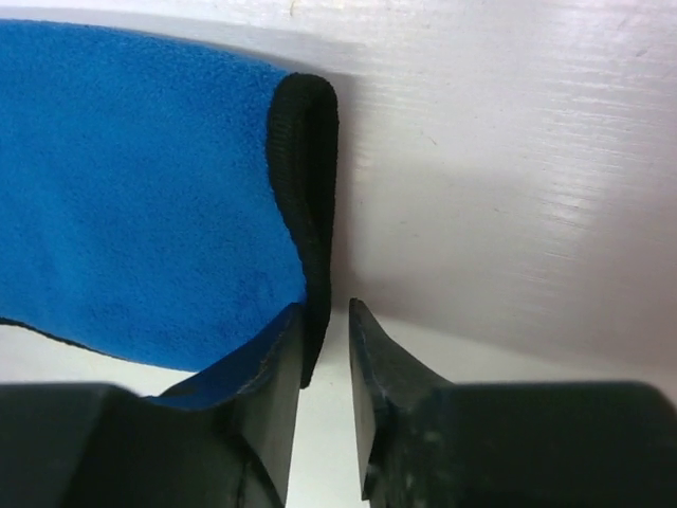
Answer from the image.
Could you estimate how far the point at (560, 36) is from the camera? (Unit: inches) 3.9
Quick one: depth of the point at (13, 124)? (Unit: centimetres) 14.9
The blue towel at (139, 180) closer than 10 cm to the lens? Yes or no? No
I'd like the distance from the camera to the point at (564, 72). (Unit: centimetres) 10.2
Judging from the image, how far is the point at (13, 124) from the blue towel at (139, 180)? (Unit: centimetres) 5.3
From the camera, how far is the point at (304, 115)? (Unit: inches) 4.5
